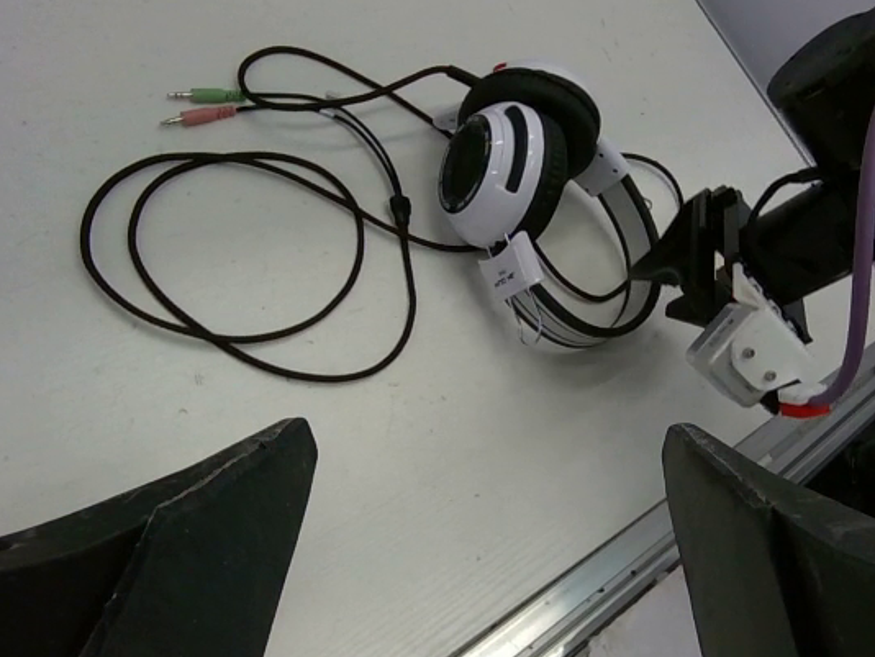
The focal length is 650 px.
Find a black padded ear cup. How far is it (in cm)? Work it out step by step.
Position in the image: (551, 184)
Edge pixels: (534, 240), (558, 126)
Size in the image = √((558 − 534)² + (240 − 126)²) = 116 px
Physical size ≈ 7.4 cm
Depth = focal length × physical size ÷ size in the image = 650 × 7.4 ÷ 116 = 41.5 cm
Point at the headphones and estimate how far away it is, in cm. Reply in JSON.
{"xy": [526, 136], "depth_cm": 39.4}
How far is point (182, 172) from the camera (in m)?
0.394
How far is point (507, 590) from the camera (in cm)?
38.7
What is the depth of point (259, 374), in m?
0.370
